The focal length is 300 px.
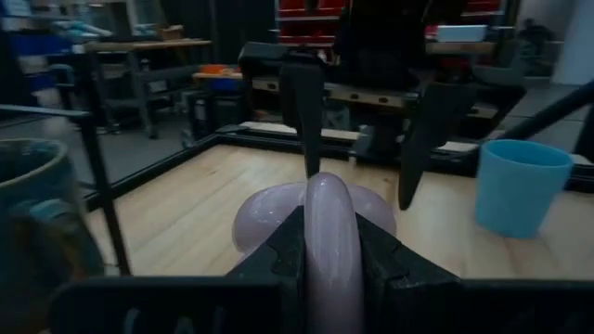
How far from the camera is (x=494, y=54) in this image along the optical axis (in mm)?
2167

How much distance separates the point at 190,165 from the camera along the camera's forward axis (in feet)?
1.862

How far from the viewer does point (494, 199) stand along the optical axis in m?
0.354

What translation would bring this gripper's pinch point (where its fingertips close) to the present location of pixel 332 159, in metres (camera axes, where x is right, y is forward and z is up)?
(0.056, 0.481, 0.040)

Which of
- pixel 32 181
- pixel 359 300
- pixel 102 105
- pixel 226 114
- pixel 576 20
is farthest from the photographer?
pixel 576 20

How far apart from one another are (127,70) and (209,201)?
3.444 m

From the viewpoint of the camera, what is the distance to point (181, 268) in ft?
1.042

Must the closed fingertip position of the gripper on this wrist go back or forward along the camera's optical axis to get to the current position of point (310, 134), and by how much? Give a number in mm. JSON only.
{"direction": "forward", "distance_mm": 78}

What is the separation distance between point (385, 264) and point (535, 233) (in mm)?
401

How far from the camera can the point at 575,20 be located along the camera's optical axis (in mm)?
3697

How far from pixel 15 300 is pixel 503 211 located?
44.3cm

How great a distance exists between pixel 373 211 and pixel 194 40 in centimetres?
392.7

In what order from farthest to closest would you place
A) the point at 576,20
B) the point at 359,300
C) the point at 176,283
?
the point at 576,20
the point at 359,300
the point at 176,283

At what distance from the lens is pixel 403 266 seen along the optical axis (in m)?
0.063

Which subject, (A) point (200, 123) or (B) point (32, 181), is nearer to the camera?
(B) point (32, 181)

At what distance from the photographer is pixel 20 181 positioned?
15.8 cm

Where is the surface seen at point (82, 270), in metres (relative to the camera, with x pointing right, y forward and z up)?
(-0.112, 0.154, -0.052)

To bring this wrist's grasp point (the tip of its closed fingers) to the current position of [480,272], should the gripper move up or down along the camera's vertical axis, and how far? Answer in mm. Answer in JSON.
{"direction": "down", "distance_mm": 87}

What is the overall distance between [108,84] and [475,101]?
3788 mm

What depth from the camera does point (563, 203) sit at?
43.1 centimetres

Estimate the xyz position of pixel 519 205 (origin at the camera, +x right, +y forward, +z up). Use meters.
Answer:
(0.250, 0.337, -0.041)

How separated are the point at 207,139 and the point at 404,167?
1.773 ft

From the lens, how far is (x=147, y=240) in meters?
0.361

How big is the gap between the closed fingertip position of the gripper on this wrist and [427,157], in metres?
0.098

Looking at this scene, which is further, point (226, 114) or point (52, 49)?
point (52, 49)

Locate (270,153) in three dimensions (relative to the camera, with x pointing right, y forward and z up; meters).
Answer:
(-0.059, 0.623, 0.033)

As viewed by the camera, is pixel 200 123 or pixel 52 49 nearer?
pixel 200 123
